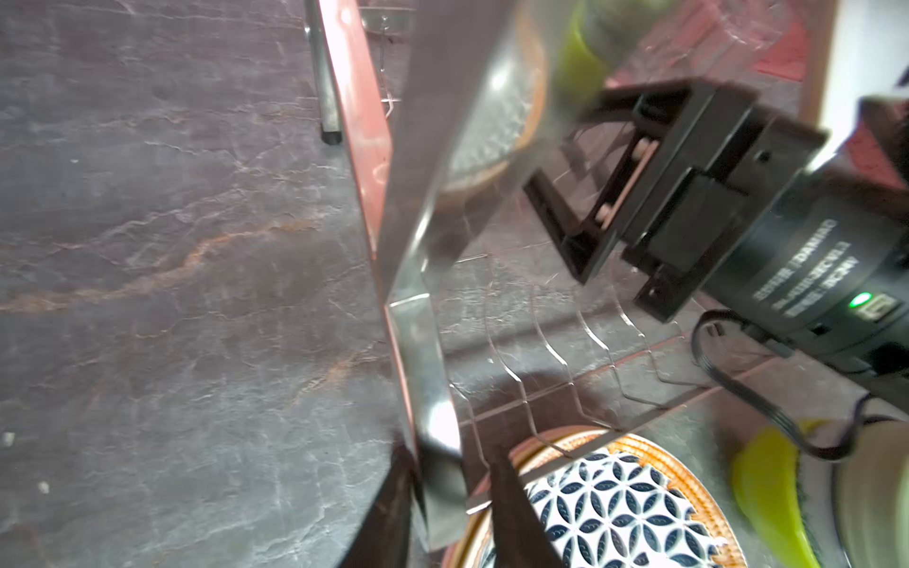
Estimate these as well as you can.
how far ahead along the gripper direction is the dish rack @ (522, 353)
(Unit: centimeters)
It's 13.6 centimeters.
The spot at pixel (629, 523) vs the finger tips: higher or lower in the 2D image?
The spot at pixel (629, 523) is lower in the 2D image.
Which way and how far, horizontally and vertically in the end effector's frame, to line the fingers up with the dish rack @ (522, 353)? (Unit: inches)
Go 2.3 inches to the right and 2.8 inches down.
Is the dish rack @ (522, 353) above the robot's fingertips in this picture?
Yes.
